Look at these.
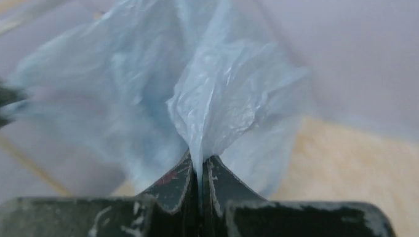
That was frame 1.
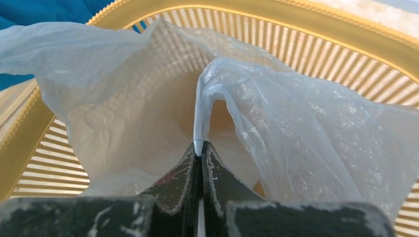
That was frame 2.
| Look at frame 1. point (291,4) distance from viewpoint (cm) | 62 |
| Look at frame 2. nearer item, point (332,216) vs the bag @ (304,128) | point (332,216) |
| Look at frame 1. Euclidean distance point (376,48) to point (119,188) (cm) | 82 |
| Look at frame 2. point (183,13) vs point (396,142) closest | point (396,142) |
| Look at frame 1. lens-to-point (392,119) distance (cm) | 65 |
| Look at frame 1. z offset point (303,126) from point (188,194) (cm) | 67 |
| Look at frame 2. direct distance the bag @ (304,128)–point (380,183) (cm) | 5 |
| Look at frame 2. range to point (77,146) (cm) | 16 |
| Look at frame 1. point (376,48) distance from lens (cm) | 56 |
